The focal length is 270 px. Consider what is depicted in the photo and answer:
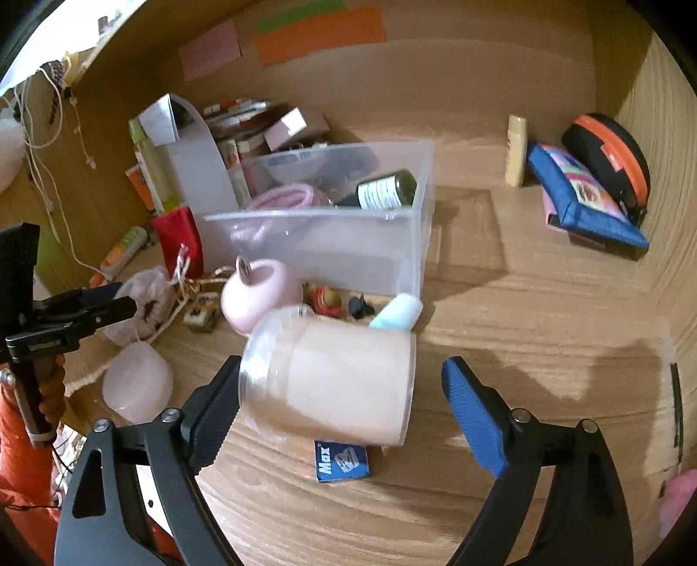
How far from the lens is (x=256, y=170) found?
340 millimetres

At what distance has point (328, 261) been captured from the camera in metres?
0.195

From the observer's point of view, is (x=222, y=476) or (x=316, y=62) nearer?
(x=222, y=476)

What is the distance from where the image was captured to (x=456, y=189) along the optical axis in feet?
1.031

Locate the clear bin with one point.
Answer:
(391,244)

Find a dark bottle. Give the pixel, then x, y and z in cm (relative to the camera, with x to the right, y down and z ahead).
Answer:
(387,190), at (4.0, -8.9, 23.1)

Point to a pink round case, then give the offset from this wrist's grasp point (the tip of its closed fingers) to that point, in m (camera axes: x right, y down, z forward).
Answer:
[261, 295], offset (-0.055, -0.031, 0.041)

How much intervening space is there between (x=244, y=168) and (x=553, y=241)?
15.65 inches

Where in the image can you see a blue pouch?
(583,196)

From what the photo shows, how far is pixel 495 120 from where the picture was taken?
28.3 cm

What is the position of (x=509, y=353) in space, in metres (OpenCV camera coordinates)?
(0.107, 0.042, 0.147)

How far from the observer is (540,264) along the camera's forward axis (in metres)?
0.194

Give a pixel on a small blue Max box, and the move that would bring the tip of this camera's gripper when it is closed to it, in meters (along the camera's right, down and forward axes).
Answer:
[342,463], offset (-0.002, 0.051, -0.015)

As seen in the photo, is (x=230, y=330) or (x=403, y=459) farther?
(x=230, y=330)

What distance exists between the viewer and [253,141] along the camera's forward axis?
1.094 feet

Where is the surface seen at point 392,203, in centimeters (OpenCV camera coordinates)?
(4.4, -7.7, 23.4)

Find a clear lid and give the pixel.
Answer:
(336, 383)

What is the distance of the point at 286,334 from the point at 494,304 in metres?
0.151

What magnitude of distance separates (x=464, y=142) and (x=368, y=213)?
0.975ft

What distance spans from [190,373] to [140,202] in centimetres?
42.8

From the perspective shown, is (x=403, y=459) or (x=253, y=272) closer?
(x=403, y=459)

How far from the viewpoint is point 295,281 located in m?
0.187

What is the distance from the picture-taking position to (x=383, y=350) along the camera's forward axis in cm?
10.5
